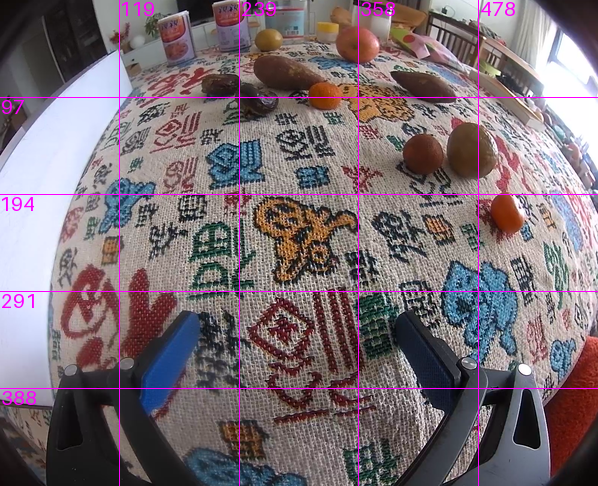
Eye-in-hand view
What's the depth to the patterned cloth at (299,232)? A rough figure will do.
14 centimeters
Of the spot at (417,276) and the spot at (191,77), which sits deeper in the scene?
The spot at (191,77)
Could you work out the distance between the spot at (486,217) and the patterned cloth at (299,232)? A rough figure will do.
15 centimeters
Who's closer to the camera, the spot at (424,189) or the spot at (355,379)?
The spot at (355,379)
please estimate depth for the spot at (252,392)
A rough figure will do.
9 centimeters
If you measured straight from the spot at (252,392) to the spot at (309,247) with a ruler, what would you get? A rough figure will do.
8 centimeters
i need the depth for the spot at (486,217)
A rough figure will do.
14 centimeters
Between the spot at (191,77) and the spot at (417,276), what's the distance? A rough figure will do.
39 centimeters
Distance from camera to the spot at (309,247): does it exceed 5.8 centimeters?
Yes
